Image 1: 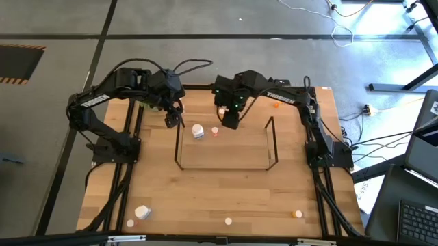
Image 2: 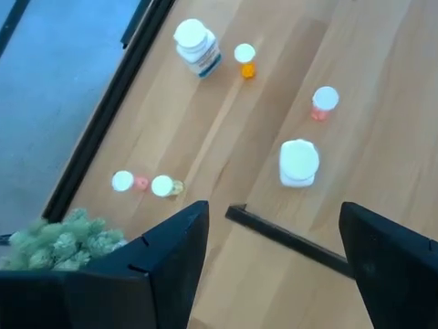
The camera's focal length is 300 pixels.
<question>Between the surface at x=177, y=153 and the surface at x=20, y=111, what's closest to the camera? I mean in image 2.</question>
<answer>the surface at x=177, y=153</answer>
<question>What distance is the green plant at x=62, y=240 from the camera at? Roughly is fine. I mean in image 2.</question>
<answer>33 cm</answer>
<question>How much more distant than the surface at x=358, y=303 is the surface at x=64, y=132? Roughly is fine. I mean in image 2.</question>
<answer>106 cm</answer>
